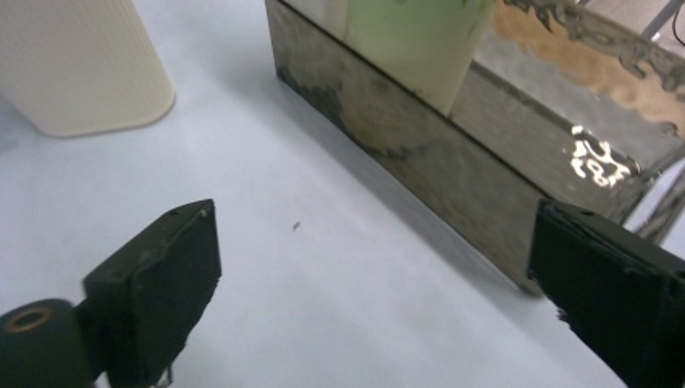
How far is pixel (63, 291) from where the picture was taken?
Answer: 7.8 inches
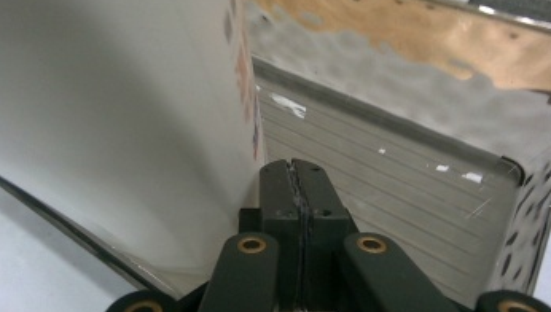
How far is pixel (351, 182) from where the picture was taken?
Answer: 7.4 inches
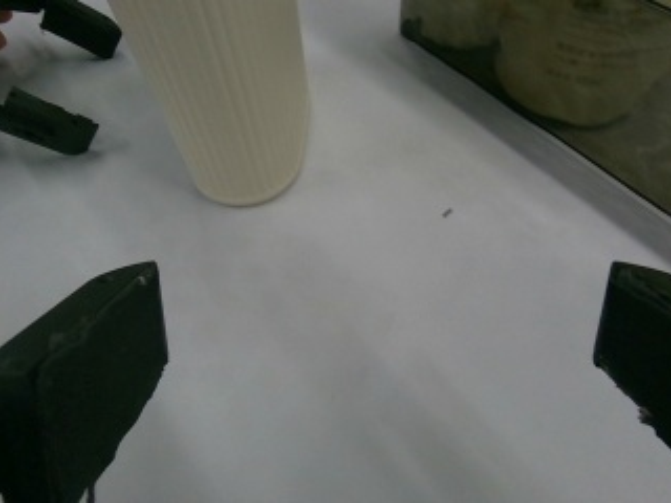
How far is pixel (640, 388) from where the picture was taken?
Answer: 3.0 inches
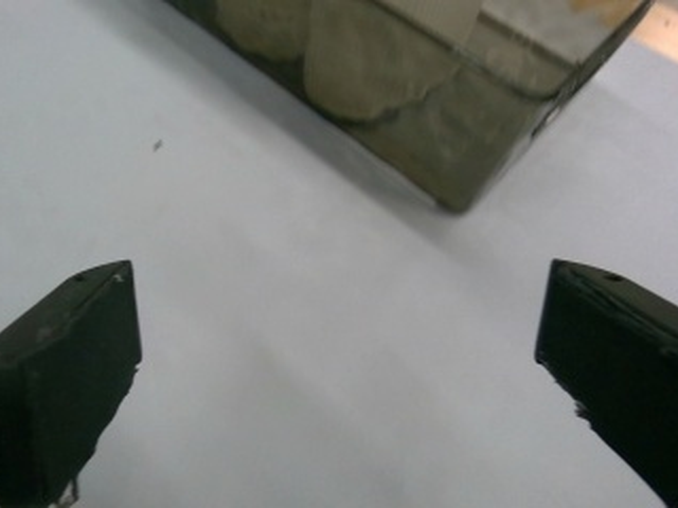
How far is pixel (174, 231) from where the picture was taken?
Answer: 8.0 inches
